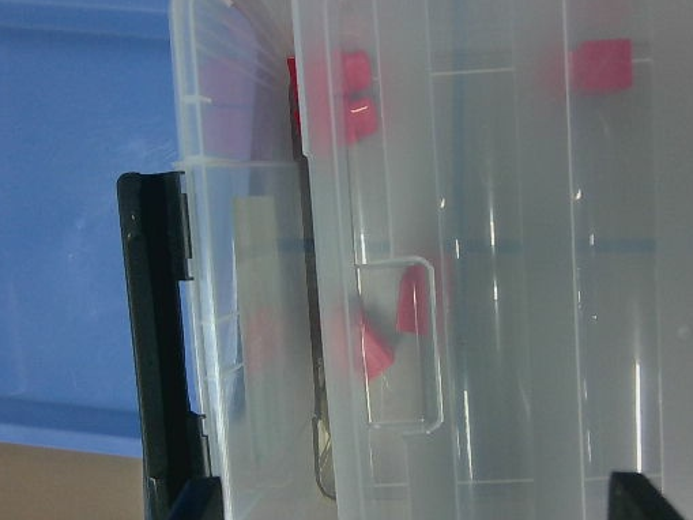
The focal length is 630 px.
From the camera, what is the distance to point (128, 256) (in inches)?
11.80

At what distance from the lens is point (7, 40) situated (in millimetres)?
472

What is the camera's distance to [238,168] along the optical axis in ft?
1.126

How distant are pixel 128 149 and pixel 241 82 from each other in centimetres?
15.8

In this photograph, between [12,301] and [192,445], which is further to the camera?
[12,301]

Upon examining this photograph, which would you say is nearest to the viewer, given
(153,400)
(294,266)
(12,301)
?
(153,400)

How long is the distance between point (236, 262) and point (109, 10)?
0.231 metres

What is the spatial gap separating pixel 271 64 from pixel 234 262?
147 millimetres

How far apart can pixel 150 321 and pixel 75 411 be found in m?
0.239

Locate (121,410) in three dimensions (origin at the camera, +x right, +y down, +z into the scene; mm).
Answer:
(-174, 117, 494)

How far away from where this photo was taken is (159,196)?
304 millimetres

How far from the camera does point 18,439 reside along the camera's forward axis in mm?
483

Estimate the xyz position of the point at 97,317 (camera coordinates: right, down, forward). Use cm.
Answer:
(-19.1, 4.4, 48.9)

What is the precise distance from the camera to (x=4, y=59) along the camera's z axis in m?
0.474

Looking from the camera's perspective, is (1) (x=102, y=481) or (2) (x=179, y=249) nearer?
(2) (x=179, y=249)

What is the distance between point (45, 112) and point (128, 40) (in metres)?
0.083

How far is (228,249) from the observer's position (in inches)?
12.74

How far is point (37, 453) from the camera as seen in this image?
505mm

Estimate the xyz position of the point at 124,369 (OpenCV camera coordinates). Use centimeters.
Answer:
(-17.1, 8.4, 49.0)

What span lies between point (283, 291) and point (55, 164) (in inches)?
8.25

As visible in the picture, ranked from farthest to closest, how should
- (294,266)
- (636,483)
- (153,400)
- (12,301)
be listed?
(12,301) → (294,266) → (153,400) → (636,483)

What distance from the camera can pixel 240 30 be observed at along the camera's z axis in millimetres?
344

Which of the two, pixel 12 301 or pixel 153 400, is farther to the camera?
pixel 12 301
